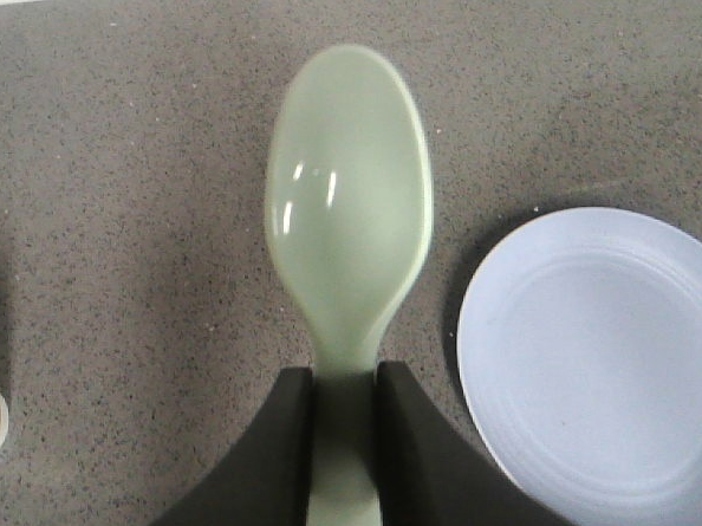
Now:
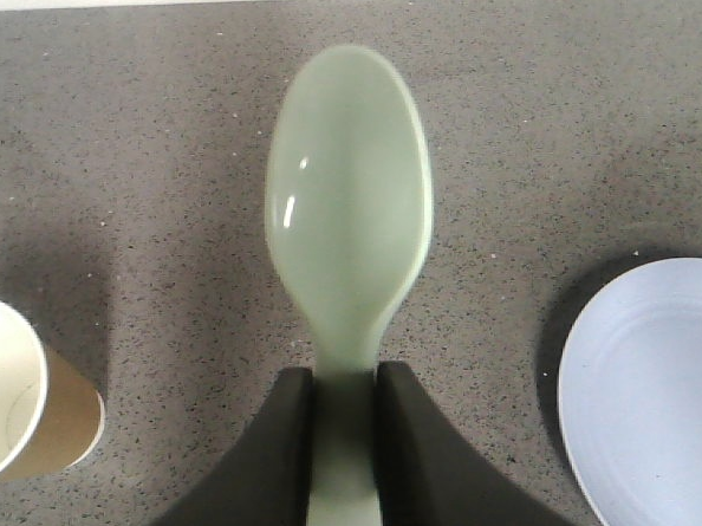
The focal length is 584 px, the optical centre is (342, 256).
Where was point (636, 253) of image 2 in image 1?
[536, 209]
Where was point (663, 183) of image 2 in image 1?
[561, 139]
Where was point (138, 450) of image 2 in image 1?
[45, 449]
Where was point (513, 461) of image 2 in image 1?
hidden
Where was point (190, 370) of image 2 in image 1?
[95, 363]
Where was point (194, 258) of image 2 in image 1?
[94, 251]
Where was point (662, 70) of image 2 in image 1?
[557, 29]
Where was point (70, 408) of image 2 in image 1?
out of view
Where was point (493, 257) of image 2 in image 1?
hidden
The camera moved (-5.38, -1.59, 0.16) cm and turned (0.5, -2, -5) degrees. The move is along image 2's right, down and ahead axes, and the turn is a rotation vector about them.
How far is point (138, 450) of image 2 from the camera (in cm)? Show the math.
Match in image 1: (45, 449)
Lens distortion: small
Without the rotation = (45, 449) rotated by (-0.5, 2, 5) degrees = (54, 426)
Parallax in x = 54 - 138 = -84 px
Pixels from centre = 54 - 342 = -288 px
Depth = (focal length * move right - pixels from centre * move ahead) / parallax = (584 * (-5.38) - (-288) * 0.16) / (-84) = (-3141.92 - (-46.08)) / (-84) = -3095.84 / (-84) = 36.9 cm
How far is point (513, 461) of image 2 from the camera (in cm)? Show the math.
Match in image 1: hidden, so can't triangulate
Depth by eye ~ 38.2 cm
